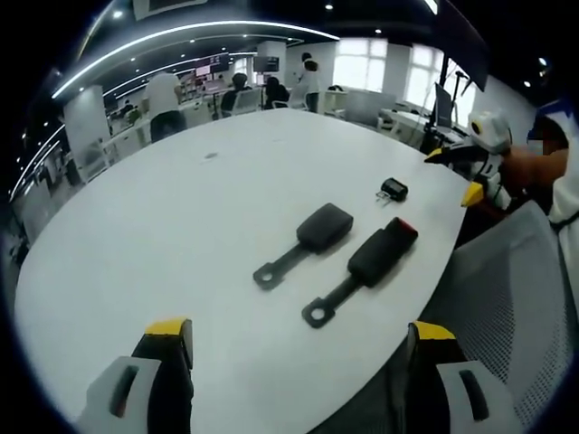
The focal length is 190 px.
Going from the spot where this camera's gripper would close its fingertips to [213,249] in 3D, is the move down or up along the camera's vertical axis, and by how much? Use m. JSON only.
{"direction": "up", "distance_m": 0.032}

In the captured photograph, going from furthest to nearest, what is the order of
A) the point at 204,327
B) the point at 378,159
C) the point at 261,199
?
the point at 378,159 → the point at 261,199 → the point at 204,327

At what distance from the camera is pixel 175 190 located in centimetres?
34.9

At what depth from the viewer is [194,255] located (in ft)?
0.789

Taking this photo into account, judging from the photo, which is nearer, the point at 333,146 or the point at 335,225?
the point at 335,225

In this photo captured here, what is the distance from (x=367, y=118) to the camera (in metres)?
1.572

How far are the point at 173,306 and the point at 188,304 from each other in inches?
0.89

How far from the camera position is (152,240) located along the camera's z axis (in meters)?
0.250

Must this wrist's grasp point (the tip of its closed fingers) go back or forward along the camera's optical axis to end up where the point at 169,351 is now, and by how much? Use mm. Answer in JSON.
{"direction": "back", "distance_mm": 59}

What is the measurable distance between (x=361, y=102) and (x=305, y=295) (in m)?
1.960

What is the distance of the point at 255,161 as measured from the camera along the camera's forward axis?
43.6 cm

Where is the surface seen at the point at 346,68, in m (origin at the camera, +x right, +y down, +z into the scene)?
(0.939, -3.196, 2.693)

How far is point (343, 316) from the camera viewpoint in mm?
195

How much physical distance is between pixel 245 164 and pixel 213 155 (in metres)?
0.123

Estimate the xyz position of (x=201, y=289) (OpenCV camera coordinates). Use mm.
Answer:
(-119, 73, 206)

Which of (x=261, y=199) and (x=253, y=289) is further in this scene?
(x=261, y=199)

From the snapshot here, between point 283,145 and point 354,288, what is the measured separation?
0.452 m

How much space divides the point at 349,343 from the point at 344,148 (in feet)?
1.672

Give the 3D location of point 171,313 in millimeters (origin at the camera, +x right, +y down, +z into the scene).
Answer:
(-152, 100, 178)

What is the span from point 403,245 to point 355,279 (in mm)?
88

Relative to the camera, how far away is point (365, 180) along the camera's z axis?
0.399 metres

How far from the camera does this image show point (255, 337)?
17.4 centimetres

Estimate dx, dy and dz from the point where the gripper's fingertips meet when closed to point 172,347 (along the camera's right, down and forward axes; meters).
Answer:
(-0.058, -0.007, -0.057)

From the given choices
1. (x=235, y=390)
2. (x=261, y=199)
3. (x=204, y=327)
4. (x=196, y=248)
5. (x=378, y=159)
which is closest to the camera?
(x=235, y=390)

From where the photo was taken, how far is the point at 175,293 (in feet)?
0.648

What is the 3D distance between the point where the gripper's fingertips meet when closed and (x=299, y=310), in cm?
8.9

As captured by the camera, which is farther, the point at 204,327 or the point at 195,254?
the point at 195,254
